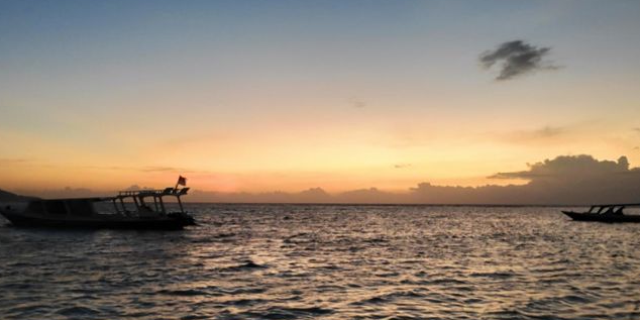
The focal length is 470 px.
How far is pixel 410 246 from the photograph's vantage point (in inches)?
1667

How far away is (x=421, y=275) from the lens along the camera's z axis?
24461 millimetres

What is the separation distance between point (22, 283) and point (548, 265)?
28.2 m

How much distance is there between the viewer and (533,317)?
14763 millimetres

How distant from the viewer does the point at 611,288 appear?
20687 millimetres

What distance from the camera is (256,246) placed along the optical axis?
1590 inches

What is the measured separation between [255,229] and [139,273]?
4288 cm

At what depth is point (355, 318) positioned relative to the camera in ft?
47.5

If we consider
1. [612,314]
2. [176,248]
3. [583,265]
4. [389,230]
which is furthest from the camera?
[389,230]

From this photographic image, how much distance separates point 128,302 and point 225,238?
32.6m

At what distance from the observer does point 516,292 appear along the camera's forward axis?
19.3 m

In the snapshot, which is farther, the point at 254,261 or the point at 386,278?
the point at 254,261

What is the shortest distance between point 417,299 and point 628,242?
130ft

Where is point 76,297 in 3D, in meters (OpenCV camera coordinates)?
(-9.07, 5.13, 17.38)

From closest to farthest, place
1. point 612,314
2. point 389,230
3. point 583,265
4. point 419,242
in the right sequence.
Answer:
point 612,314 → point 583,265 → point 419,242 → point 389,230

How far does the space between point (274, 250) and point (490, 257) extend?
16.2 metres

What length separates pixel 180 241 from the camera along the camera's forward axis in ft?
138

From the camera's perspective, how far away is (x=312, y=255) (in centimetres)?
3334

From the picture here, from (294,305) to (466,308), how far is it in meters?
6.01

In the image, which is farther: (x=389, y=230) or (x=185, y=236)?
(x=389, y=230)

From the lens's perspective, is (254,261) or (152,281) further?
(254,261)

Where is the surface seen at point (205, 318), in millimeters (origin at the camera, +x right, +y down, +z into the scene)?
(-3539, 4911, 14390)

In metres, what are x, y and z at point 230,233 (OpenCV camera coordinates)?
(-10.81, 8.98, 56.68)
